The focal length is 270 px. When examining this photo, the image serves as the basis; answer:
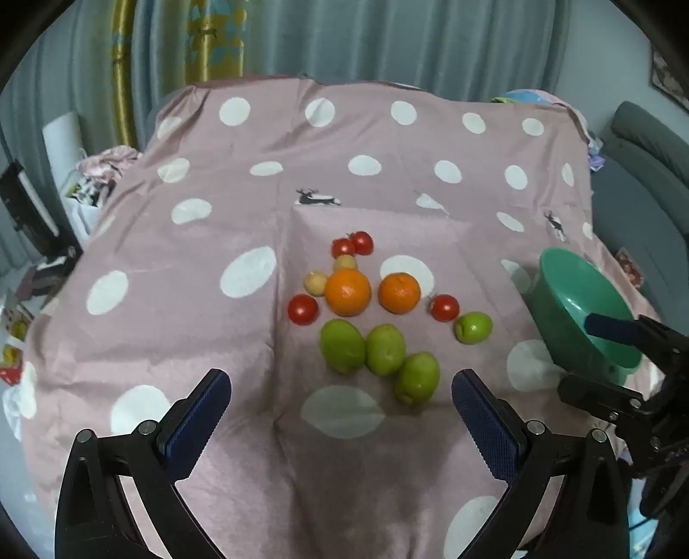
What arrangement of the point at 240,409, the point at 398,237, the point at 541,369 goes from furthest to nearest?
1. the point at 398,237
2. the point at 541,369
3. the point at 240,409

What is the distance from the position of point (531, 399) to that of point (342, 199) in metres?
0.379

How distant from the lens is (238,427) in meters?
0.153

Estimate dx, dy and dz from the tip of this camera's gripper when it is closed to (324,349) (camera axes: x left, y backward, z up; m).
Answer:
(0.014, -0.083, -0.011)

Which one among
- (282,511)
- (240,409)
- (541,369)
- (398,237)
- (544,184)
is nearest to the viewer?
(282,511)

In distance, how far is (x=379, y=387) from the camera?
0.216 meters

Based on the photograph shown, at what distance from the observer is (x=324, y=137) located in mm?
507

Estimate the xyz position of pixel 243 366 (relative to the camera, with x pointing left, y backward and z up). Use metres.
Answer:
(0.076, -0.189, -0.056)

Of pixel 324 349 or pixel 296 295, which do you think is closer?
pixel 324 349

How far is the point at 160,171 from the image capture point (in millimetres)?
393

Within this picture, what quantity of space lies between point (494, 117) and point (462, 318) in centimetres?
64.0

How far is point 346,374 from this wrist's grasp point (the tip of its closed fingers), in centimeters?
9.7

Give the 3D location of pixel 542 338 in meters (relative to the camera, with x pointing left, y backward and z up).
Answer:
(-0.215, -0.223, -0.049)

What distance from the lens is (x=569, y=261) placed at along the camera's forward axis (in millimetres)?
284

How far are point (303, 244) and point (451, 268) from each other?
0.626ft

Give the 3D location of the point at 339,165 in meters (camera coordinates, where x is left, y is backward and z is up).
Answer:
(0.005, -0.503, 0.265)

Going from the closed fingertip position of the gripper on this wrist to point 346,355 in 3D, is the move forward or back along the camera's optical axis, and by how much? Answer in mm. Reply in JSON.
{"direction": "forward", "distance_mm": 77}

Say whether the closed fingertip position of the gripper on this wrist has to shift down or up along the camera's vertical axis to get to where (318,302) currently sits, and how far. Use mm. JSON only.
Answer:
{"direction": "up", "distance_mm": 26}

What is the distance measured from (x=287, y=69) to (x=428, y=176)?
2.208 feet

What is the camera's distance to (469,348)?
0.245 metres

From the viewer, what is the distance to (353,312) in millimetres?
250

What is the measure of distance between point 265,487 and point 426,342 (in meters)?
0.195

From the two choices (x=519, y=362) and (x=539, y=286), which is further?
(x=539, y=286)

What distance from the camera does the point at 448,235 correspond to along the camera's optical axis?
0.355 metres

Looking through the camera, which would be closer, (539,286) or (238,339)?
(238,339)

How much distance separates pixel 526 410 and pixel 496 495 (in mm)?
79

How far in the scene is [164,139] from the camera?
0.388 m
